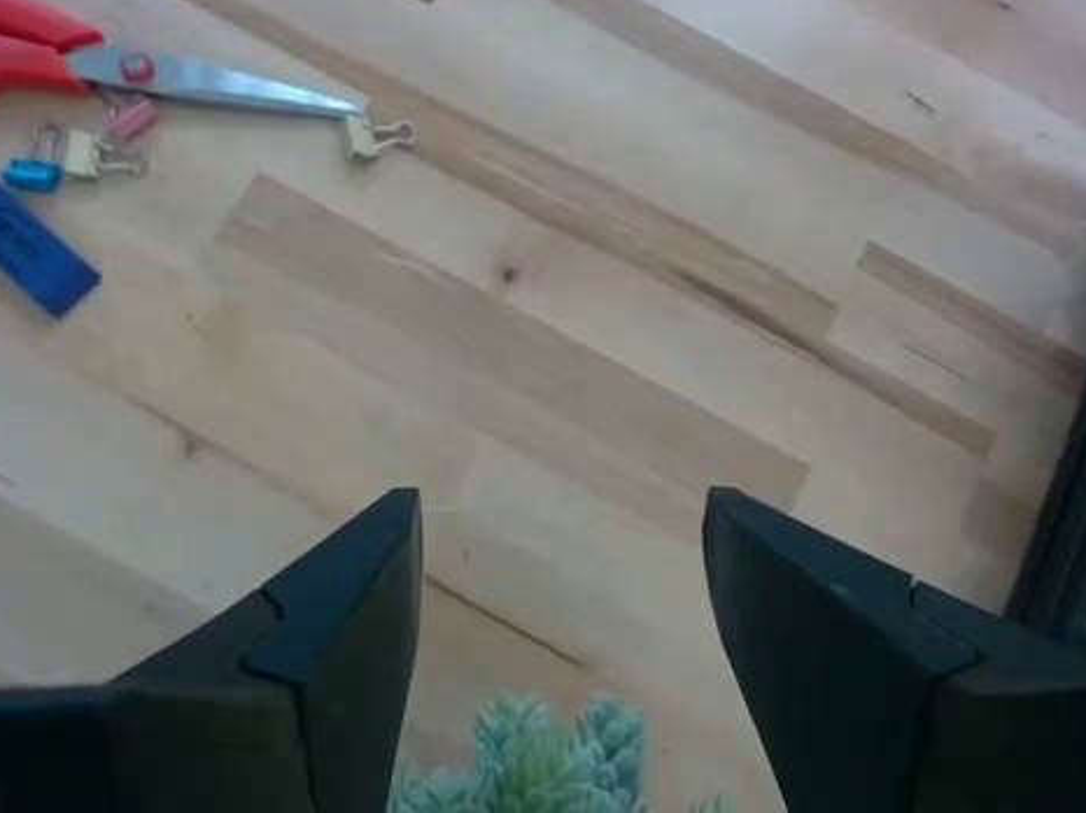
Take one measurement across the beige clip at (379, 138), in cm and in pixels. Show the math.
Actual size ~ 2.3 cm
Opposite edges: (348, 138), (415, 138)
Size in the image = 415 - 348 = 67 px
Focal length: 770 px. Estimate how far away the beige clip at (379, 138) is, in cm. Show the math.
Distance from the camera = focal length * actual size / size in the image = 770 * 2.3 / 67 = 26.4 cm
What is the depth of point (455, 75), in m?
0.270
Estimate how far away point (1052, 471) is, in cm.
26.6
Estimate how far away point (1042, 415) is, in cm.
27.0
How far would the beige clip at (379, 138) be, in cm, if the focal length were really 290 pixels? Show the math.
Distance from the camera = focal length * actual size / size in the image = 290 * 2.3 / 67 = 10.0 cm
